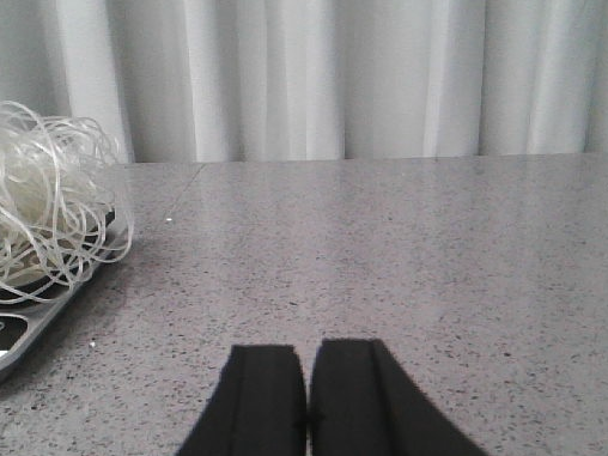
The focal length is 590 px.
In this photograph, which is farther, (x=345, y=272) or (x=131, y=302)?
(x=345, y=272)

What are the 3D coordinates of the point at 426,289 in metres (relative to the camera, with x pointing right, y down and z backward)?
(0.081, 0.040, -0.393)

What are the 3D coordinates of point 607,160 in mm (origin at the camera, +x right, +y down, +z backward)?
(342, -76, -676)

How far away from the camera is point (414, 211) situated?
537mm

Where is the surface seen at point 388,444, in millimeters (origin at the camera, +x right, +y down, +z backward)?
(11, 29, -79)

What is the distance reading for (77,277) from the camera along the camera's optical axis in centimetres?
36.6

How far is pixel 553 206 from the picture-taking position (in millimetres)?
539

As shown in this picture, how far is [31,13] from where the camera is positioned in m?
0.703

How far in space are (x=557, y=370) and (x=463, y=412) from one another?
64 mm

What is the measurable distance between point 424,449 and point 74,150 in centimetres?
35.8

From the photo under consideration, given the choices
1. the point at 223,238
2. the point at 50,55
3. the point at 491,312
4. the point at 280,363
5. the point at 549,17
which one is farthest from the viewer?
the point at 50,55

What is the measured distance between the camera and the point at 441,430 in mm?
78

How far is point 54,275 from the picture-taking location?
0.359 metres

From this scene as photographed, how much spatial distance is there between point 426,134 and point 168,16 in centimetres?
34.0

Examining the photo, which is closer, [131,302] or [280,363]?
[280,363]

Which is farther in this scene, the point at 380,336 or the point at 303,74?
the point at 303,74

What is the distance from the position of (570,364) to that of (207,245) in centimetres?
27.4

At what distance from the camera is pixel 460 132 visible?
2.358 feet

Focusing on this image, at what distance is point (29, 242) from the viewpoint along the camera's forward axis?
36.4 cm

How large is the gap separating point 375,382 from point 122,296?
32.6 centimetres

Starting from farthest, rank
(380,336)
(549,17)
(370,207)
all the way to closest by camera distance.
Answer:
(549,17), (370,207), (380,336)

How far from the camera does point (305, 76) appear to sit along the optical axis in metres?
0.700

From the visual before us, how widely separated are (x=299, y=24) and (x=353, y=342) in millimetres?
629
